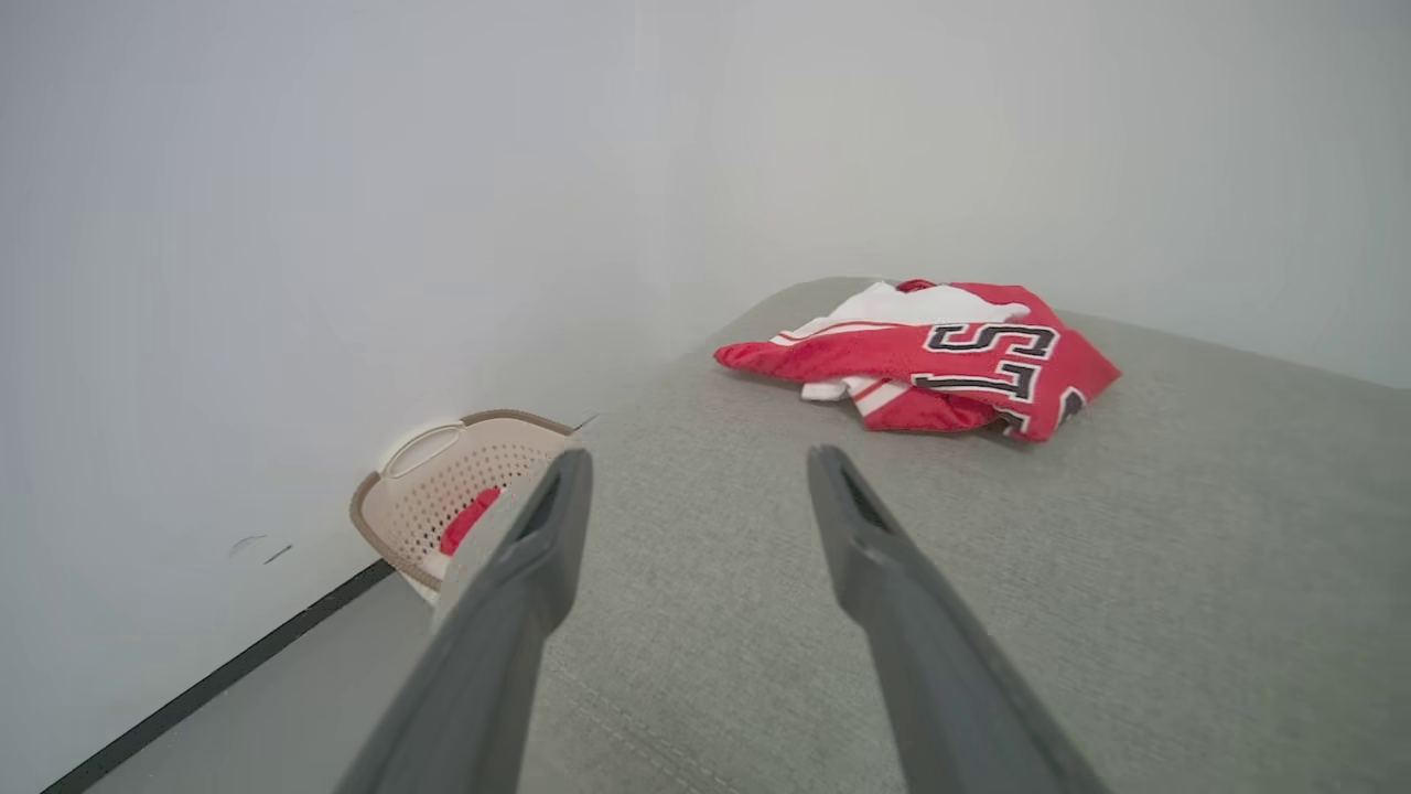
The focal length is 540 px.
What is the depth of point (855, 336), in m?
0.346
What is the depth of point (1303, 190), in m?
0.451
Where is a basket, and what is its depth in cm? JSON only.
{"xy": [413, 494], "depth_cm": 70.4}
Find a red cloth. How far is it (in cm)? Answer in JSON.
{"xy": [1016, 371], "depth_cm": 29.7}
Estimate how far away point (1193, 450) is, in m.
0.293
